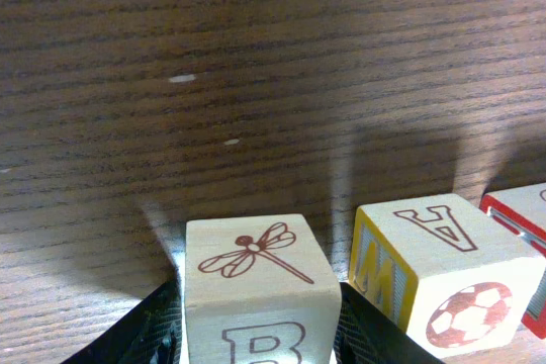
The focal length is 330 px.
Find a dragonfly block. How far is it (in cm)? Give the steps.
Location: (261, 287)
Endpoints: (185, 289), (339, 289)
Size in the image = 339 - 185 = 154 px
Physical size ≈ 3.1 cm
Distance = focal length * physical size / size in the image = 330 * 3.1 / 154 = 6.6 cm
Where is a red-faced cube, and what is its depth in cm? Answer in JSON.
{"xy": [533, 208], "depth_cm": 8.7}
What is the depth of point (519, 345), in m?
0.141
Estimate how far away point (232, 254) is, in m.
0.075
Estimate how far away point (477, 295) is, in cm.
7.1
